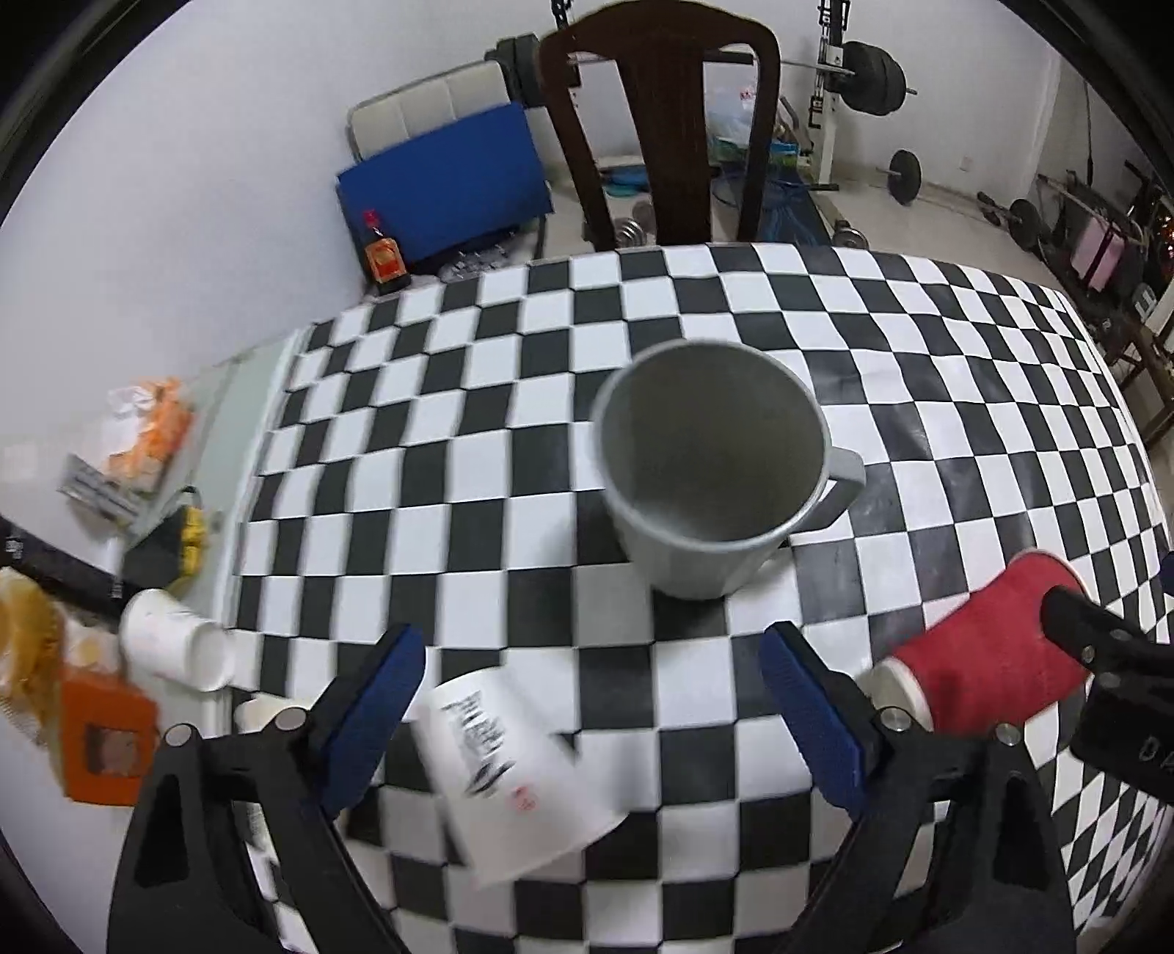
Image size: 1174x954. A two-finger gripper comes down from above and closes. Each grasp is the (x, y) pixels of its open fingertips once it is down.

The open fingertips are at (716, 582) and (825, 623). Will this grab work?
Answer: No

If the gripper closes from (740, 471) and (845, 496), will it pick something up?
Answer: Yes

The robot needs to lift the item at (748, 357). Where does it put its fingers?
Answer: [[577, 456], [761, 591]]

